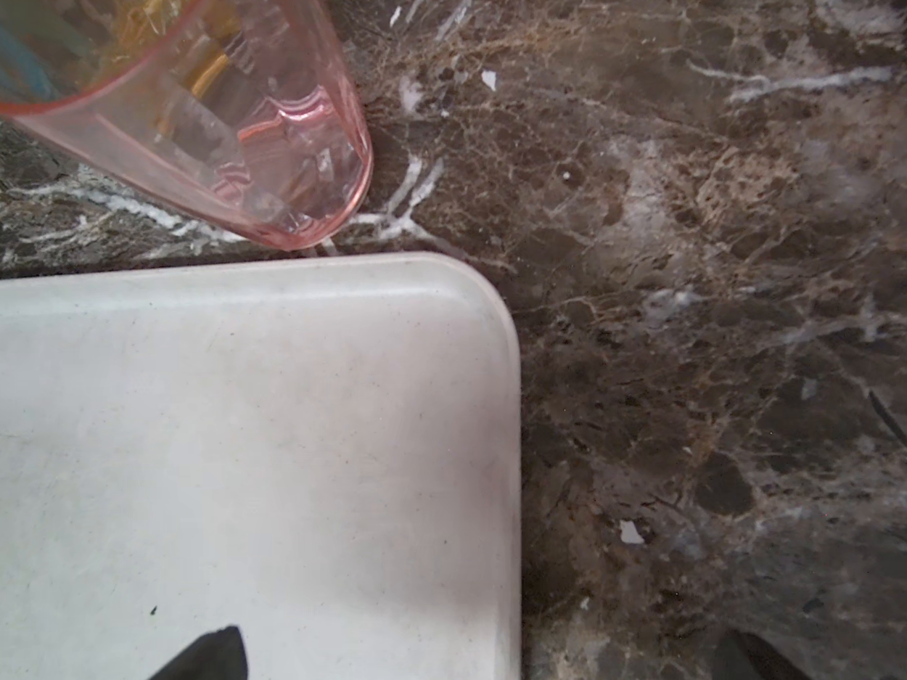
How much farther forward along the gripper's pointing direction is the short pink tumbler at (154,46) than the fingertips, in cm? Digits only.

4.6

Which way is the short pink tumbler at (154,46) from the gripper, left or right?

left

